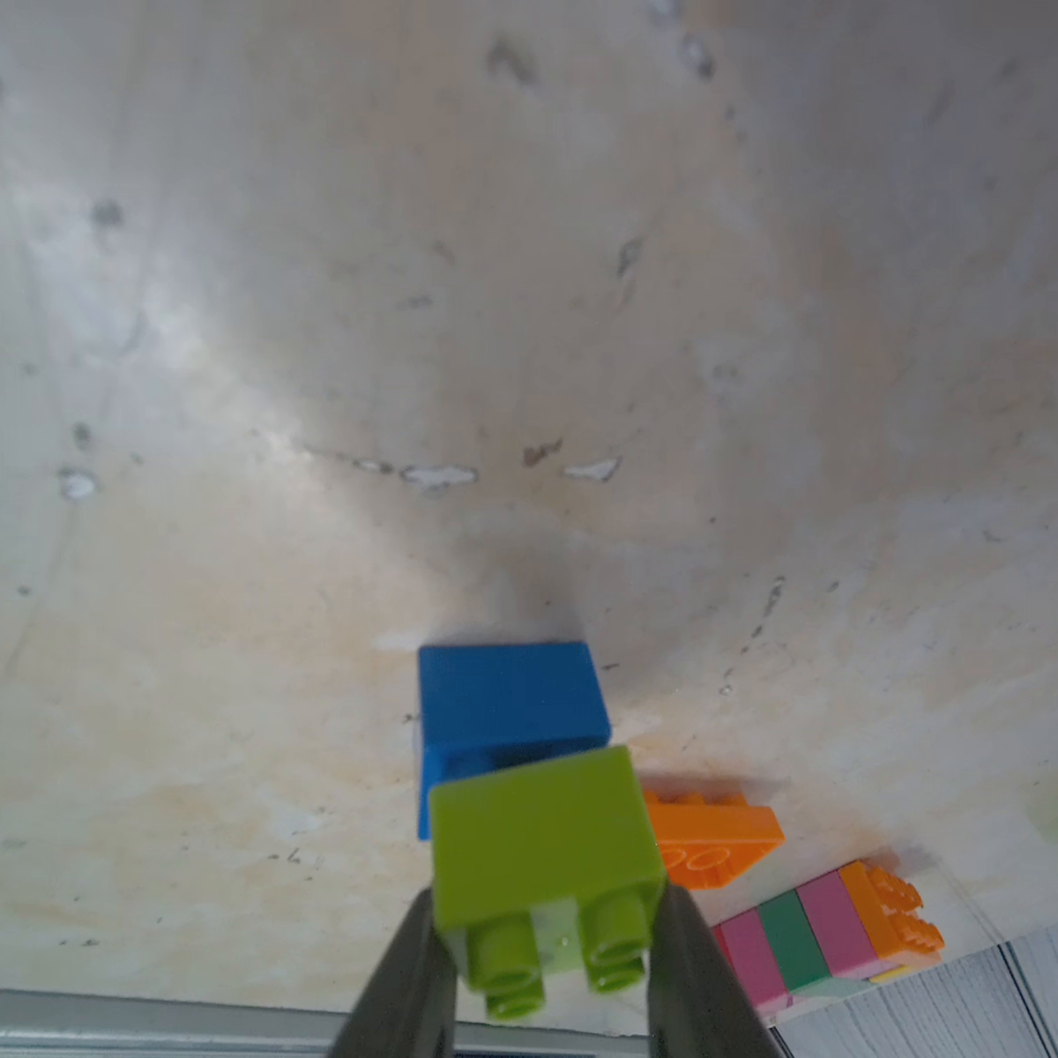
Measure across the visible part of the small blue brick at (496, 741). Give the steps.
Real size ≈ 3.1 cm
Edges: (422, 743), (609, 738)
Size in the image = √((609 - 422)² + (743 - 738)²) = 187 px
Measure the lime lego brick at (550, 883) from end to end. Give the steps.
Real size ≈ 3.1 cm
Edges: (434, 910), (661, 859)
Size in the image = √((661 - 434)² + (910 - 859)²) = 233 px
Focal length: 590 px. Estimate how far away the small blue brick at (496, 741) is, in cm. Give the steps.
Depth = focal length · real size / size in the image = 590 · 3.1 / 187 = 9.8 cm
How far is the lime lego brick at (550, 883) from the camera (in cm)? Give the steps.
Depth = focal length · real size / size in the image = 590 · 3.1 / 233 = 7.8 cm
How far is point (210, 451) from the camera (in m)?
0.073
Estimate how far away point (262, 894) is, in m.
0.157
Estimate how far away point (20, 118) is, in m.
0.050
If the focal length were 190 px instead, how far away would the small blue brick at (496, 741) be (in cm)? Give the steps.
Depth = focal length · real size / size in the image = 190 · 3.1 / 187 = 3.1 cm
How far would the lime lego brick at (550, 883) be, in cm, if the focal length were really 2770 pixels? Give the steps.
Depth = focal length · real size / size in the image = 2770 · 3.1 / 233 = 36.9 cm
